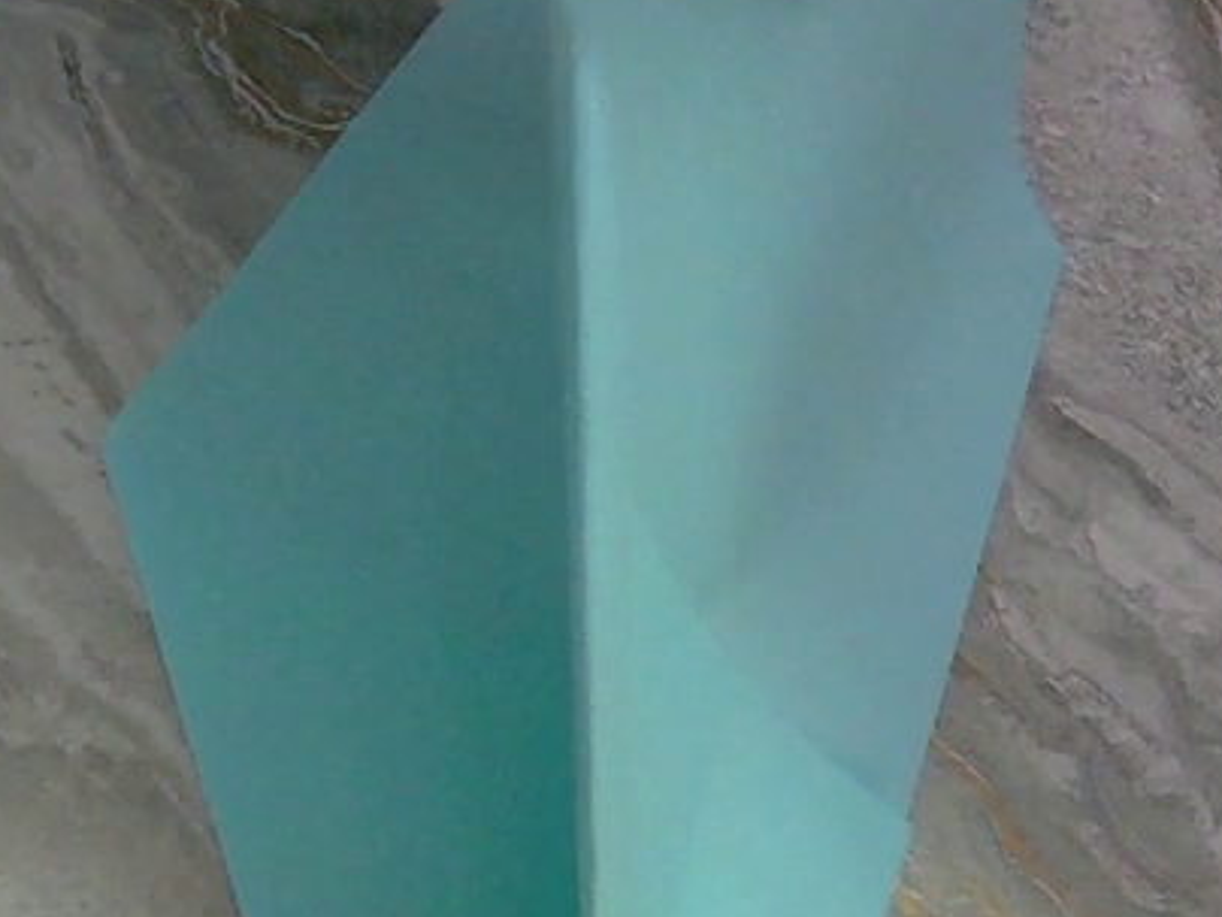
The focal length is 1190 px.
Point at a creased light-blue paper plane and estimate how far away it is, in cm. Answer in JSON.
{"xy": [473, 494], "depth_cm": 12.8}
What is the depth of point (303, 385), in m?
0.133
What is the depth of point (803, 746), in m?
0.127
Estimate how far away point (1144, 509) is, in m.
0.165
